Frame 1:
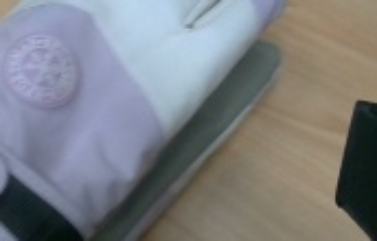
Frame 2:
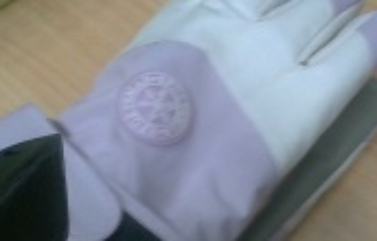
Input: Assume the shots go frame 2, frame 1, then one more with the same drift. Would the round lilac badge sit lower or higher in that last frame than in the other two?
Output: higher
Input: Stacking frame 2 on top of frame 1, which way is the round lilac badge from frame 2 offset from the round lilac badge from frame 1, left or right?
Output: right
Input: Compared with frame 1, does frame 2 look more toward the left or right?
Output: left
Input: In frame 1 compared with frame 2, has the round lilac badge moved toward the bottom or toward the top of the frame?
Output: toward the top
